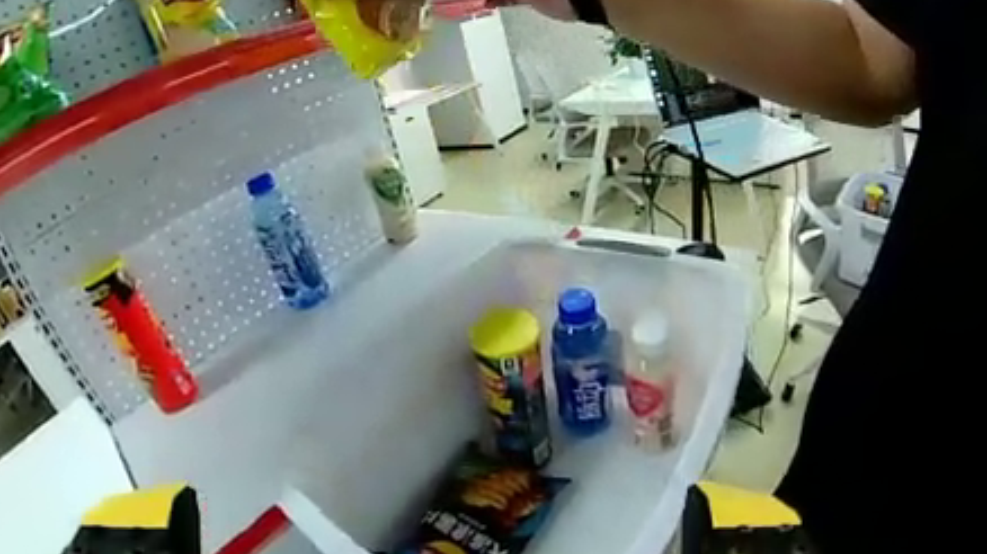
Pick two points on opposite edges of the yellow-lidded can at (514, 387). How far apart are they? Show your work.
Physical span ≈ 6.3 cm
Edges: (483, 391), (543, 385)
Apparent span = √((543 - 483)² + (391 - 385)²) = 60 px
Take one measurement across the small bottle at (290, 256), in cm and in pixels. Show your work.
Physical span ≈ 20.7 cm
Edges: (256, 175), (311, 304)
Apparent span = √((311 - 256)² + (304 - 175)²) = 140 px
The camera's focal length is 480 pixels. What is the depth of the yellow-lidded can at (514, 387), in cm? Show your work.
Distance = focal length · physical span / apparent span = 480 · 6.3 / 60 = 50.4 cm
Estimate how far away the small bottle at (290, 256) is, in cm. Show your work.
Distance = focal length · physical span / apparent span = 480 · 20.7 / 140 = 71.0 cm
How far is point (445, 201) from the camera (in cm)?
356.9
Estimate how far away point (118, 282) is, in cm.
46.7
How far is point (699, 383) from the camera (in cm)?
46.4
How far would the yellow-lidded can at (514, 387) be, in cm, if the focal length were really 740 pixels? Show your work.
Distance = focal length · physical span / apparent span = 740 · 6.3 / 60 = 77.7 cm
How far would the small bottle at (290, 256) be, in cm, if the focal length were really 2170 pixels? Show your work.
Distance = focal length · physical span / apparent span = 2170 · 20.7 / 140 = 320.9 cm
